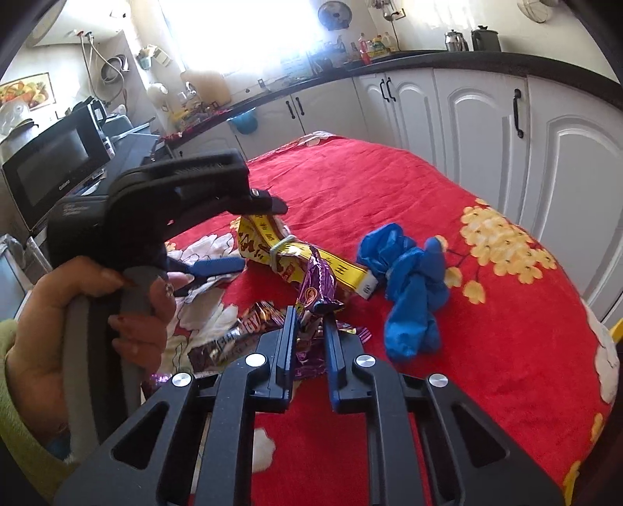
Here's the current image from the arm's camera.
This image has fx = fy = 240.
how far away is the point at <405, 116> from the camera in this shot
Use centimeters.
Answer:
90.8
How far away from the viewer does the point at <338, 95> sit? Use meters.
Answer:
1.262
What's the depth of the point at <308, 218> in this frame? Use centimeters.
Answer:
25.5
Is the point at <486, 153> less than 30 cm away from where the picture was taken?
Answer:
no
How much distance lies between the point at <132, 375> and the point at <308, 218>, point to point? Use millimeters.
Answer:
217
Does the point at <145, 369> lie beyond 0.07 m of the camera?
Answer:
yes
